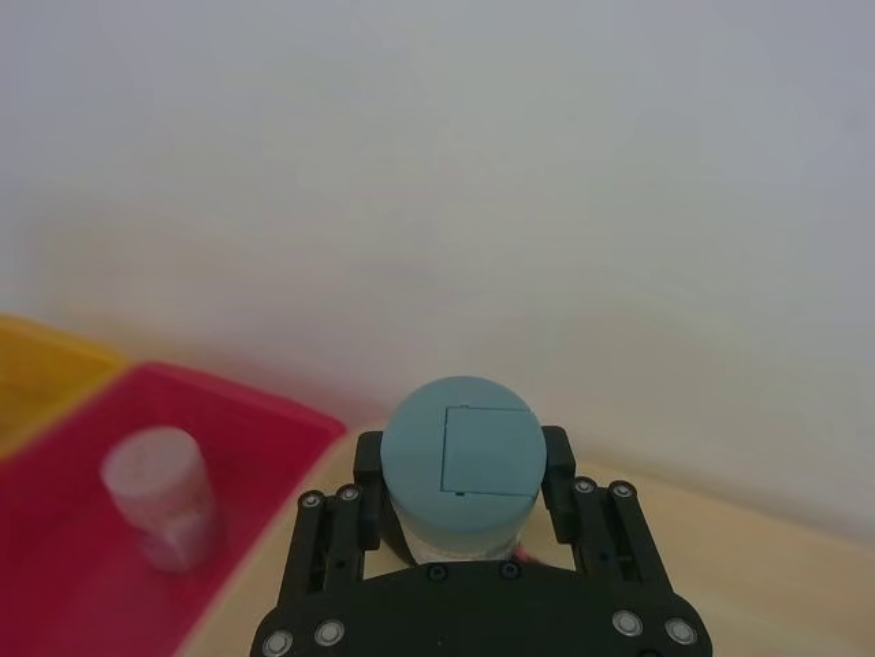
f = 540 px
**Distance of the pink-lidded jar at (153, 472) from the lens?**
30.0 centimetres

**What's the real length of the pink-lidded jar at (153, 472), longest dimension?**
9.2 centimetres

